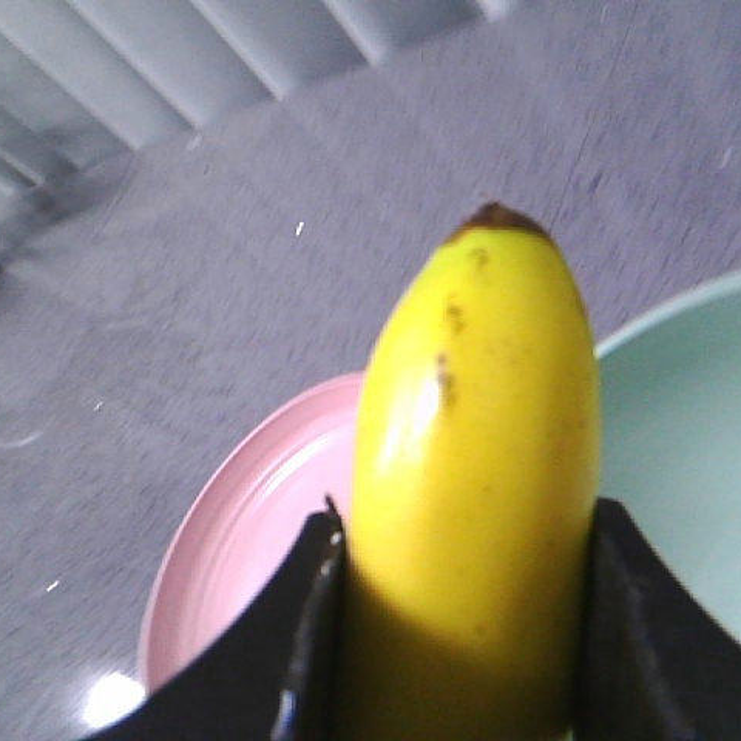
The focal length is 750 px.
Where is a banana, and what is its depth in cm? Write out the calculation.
Pixel: (479, 417)
Opposite edges: (356, 466), (594, 488)
Size in pixels = √((594 - 356)² + (488 - 466)²) = 239 px
True size ≈ 3.0 cm
Depth = focal length · true size / size in pixels = 750 · 3.0 / 239 = 9.4 cm
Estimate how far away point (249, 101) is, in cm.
84.7
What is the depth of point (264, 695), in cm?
6.9
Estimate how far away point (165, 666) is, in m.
0.371
